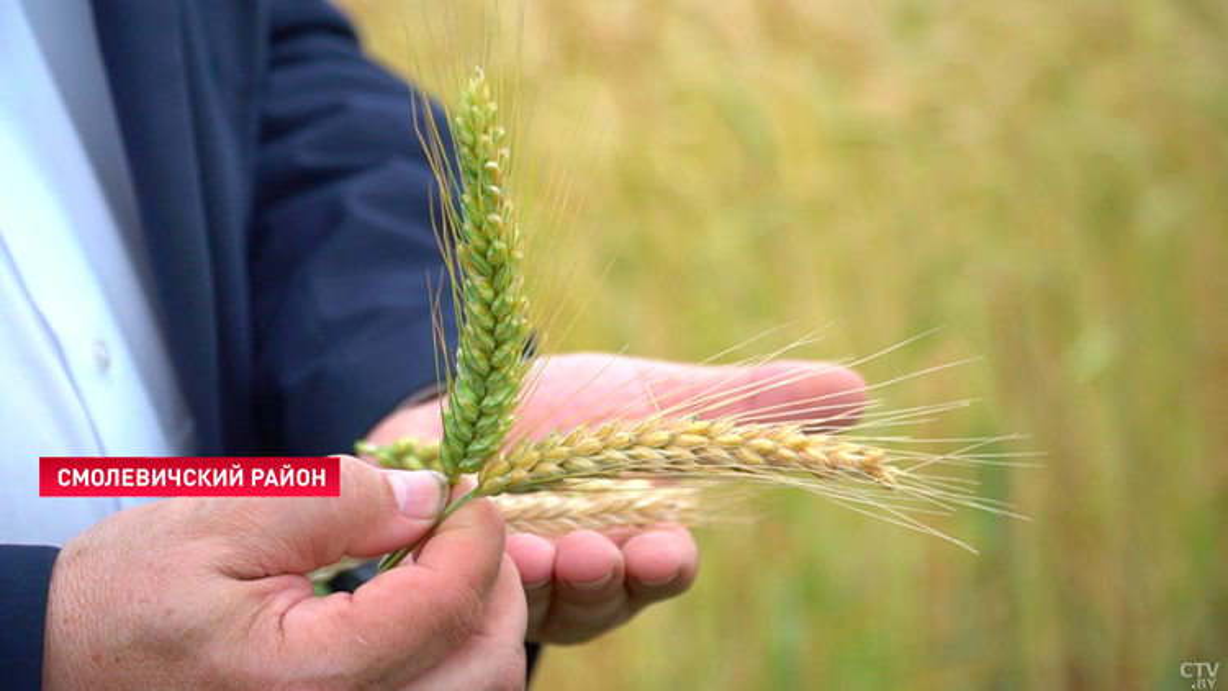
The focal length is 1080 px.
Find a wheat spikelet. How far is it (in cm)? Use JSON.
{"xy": [680, 454], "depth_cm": 30.2}
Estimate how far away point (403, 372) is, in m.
0.450
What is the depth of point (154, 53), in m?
0.414
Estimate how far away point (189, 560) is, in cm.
27.3
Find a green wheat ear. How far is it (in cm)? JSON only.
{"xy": [483, 292], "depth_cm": 29.9}
